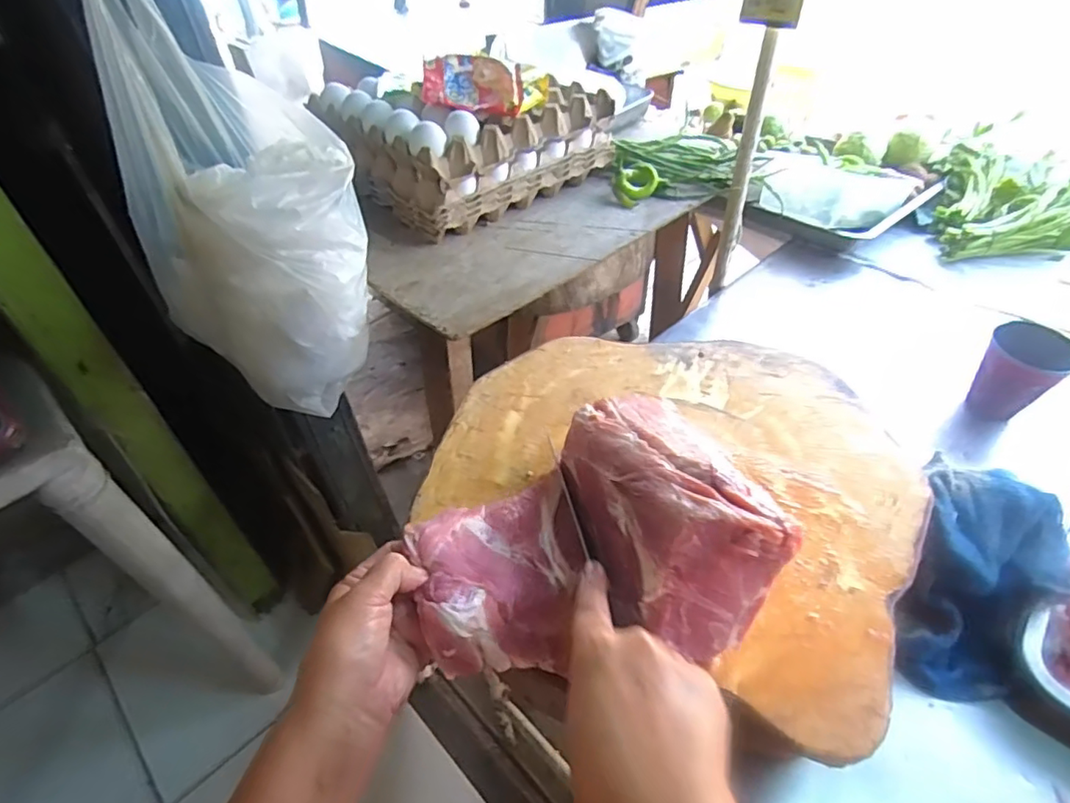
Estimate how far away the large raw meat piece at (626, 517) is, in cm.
39.8
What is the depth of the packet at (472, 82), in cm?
70.5
